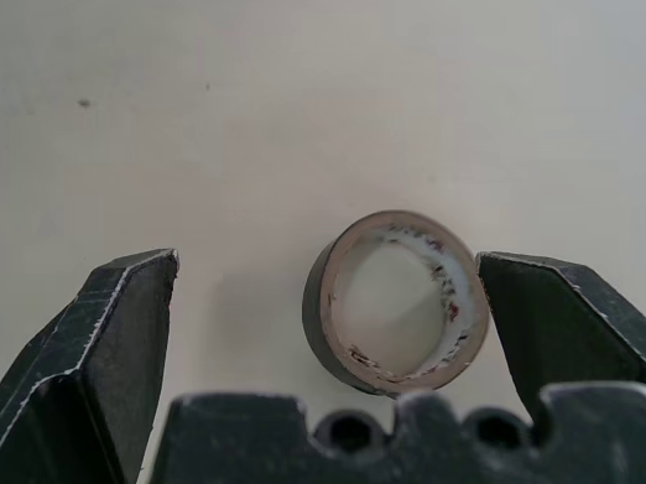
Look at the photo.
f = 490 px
In reality, the tape roll at <448, 263> is 53 mm wide.
The camera sees the tape roll at <448, 263> at a depth of 144 mm.
